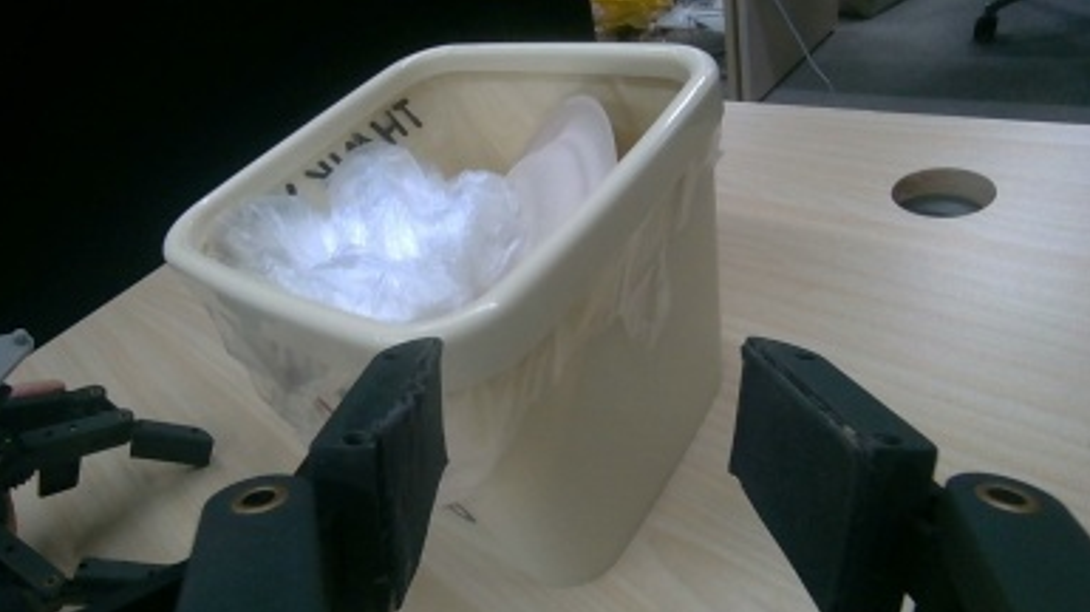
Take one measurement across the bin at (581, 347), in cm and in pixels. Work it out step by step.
Actual size ≈ 18.6 cm
Opposite edges: (210, 309), (716, 314)
Apparent size = √((716 − 210)² + (314 − 309)²) = 506 px
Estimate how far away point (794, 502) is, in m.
0.082
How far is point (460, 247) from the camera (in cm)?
20.9
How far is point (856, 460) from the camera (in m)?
0.069
